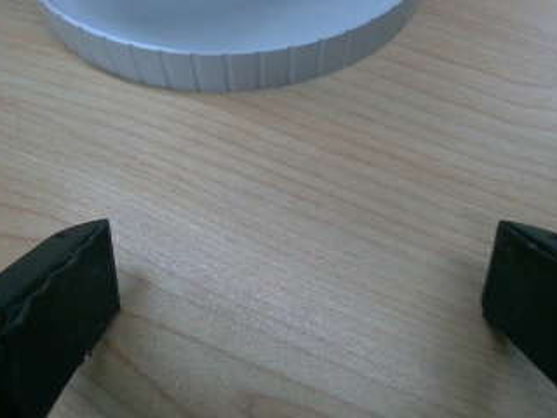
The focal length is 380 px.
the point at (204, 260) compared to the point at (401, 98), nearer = point at (204, 260)
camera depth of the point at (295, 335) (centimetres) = 9.1
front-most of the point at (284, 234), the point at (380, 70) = point at (284, 234)
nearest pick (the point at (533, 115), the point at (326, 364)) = point at (326, 364)
